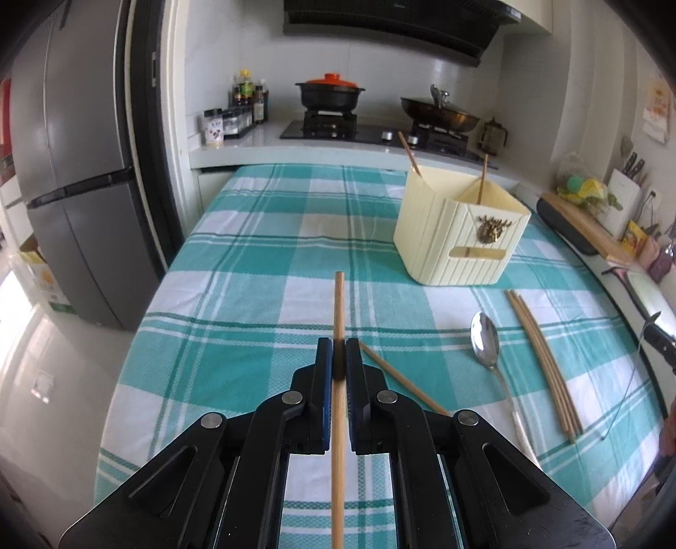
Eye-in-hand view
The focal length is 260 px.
Is the single chopstick near (402, 380) nearer the camera than point (321, 325), or is it the reverse?

the single chopstick near (402, 380)

Along the viewing direction, how far away is point (380, 242)?

~39.5 cm

Of point (424, 69) and the cream utensil holder near (461, 228), which sits deeper in the scene?

point (424, 69)

depth from camera for point (535, 427)

~17.8 cm

